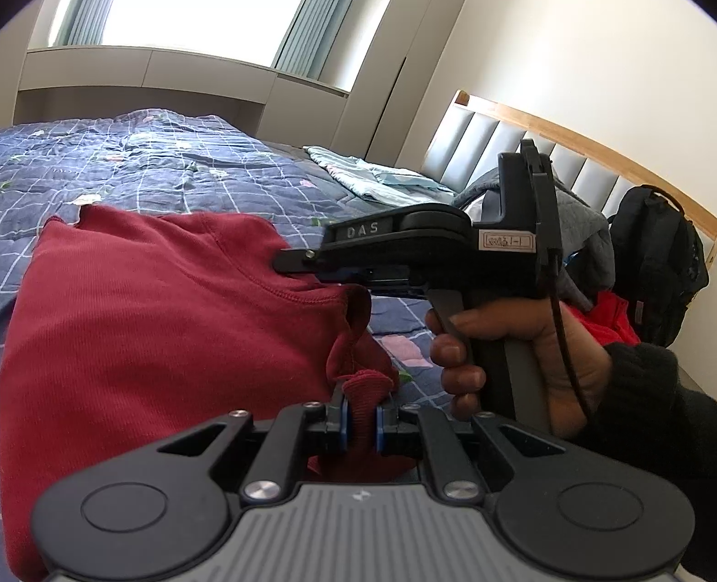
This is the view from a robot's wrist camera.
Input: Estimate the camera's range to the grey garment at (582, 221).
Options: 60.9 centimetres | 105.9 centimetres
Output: 60.9 centimetres
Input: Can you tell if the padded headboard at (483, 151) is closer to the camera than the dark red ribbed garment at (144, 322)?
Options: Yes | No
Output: No
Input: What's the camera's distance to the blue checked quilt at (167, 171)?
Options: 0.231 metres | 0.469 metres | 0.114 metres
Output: 0.469 metres
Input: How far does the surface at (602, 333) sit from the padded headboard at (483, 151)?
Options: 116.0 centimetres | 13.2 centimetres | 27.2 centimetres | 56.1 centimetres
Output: 116.0 centimetres
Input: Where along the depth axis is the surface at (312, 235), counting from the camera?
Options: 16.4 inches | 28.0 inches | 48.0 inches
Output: 16.4 inches
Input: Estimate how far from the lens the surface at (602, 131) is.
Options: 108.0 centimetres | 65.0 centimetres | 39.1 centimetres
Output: 108.0 centimetres
